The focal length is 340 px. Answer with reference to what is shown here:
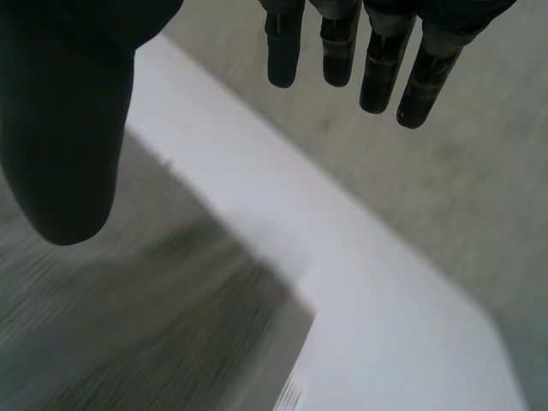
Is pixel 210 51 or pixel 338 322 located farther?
pixel 210 51

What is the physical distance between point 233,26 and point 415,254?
52.9 centimetres

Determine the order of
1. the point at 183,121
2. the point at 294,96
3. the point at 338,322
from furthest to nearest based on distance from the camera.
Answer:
the point at 294,96 > the point at 183,121 > the point at 338,322

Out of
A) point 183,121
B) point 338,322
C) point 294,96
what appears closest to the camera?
point 338,322

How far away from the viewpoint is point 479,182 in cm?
53.5

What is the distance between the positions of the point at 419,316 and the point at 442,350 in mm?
44

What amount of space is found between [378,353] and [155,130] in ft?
1.081

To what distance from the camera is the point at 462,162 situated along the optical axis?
537 millimetres

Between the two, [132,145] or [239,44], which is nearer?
[132,145]

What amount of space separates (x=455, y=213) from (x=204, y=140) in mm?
426

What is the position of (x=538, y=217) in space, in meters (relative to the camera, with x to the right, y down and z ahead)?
(0.413, 0.022, 0.516)

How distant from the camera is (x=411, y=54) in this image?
52.4 centimetres

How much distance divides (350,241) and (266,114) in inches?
12.13

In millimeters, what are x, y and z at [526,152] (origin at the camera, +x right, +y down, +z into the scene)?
(384, -75, 502)

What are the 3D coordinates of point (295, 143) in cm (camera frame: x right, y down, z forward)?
(4.7, -11.1, 63.5)

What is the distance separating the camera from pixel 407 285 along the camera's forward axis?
46.2cm

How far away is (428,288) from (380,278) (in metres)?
0.124

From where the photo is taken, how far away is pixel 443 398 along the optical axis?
12.65 inches

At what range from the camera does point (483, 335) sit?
19.80 inches

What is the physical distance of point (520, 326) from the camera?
56.4cm

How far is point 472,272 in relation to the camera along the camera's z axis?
0.573 m

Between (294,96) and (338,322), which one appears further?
(294,96)

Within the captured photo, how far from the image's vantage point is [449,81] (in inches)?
20.30
